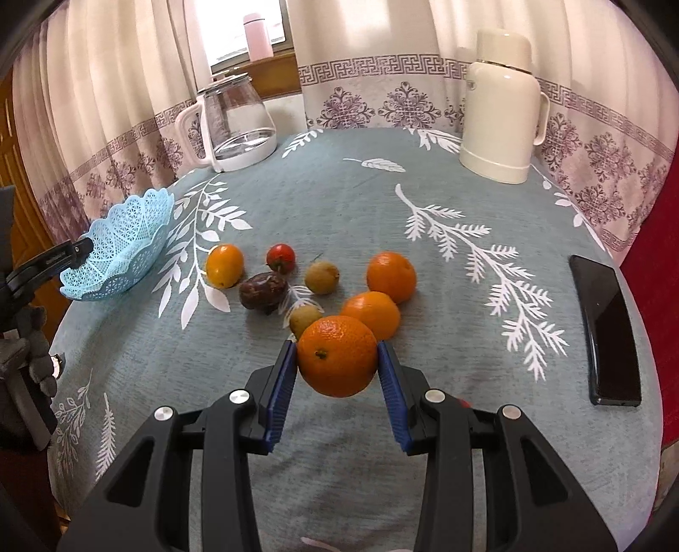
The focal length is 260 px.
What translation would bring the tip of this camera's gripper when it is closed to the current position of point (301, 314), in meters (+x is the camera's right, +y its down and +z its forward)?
(-0.026, -0.012, 0.052)

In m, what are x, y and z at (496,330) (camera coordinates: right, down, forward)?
(0.121, 0.038, 0.170)

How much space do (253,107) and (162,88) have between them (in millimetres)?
388

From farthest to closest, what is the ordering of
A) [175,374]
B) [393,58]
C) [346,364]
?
1. [393,58]
2. [175,374]
3. [346,364]

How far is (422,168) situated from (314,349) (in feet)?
1.10

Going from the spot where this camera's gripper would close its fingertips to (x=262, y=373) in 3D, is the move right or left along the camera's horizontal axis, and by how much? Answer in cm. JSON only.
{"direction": "left", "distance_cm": 2.9}

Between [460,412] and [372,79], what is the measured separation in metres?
0.64

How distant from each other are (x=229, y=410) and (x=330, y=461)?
92 millimetres

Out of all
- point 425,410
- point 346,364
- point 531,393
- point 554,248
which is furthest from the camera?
point 554,248

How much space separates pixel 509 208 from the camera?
0.887 ft

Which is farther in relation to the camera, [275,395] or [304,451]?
[304,451]

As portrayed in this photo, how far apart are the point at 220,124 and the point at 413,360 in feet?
1.69

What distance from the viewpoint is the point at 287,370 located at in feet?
0.32

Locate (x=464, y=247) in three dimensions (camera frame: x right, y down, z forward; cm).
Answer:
(12.3, -3.1, 23.1)

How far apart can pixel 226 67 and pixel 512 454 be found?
3.145ft

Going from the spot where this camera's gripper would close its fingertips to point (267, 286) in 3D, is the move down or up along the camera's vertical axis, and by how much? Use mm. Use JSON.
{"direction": "up", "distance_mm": 32}

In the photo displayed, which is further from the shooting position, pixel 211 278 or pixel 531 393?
pixel 211 278

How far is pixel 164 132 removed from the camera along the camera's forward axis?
568 millimetres

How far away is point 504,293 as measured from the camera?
0.624 ft

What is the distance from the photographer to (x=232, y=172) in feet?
1.46

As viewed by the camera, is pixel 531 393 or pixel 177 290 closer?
pixel 531 393

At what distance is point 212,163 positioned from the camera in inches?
17.56

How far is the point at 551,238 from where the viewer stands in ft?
0.74

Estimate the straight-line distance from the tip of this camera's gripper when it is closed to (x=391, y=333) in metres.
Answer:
0.05

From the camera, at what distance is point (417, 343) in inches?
6.90

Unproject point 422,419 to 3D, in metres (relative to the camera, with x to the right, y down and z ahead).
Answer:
(0.026, 0.043, 0.069)

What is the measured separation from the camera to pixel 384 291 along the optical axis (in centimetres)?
18.6
